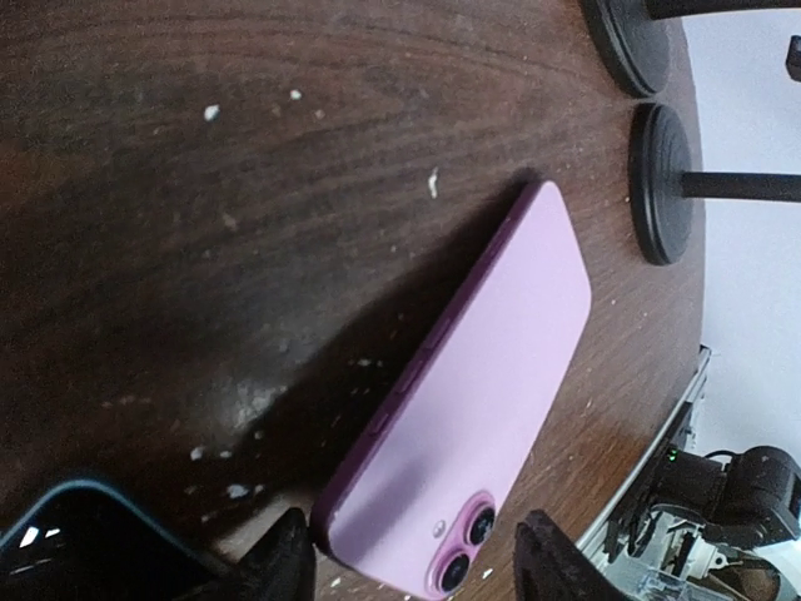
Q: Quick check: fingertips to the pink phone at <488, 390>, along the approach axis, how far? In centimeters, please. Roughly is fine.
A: 4 centimeters in the pointing direction.
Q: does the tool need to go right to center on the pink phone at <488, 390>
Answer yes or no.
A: yes
